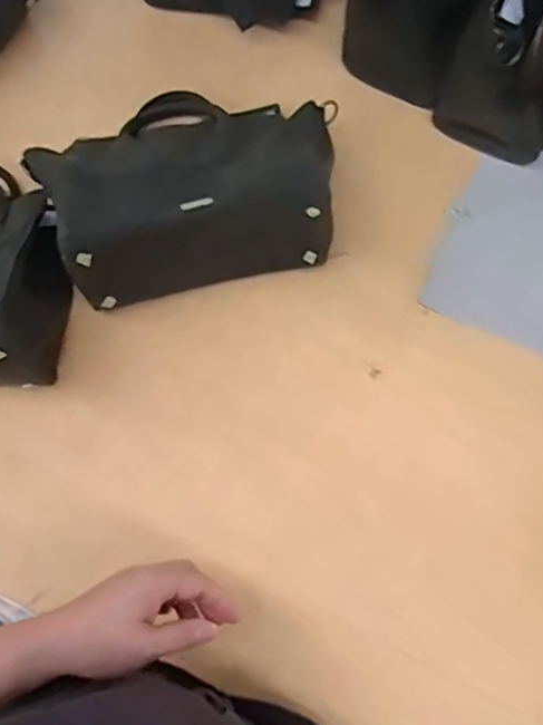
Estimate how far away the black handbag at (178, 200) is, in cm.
62.1
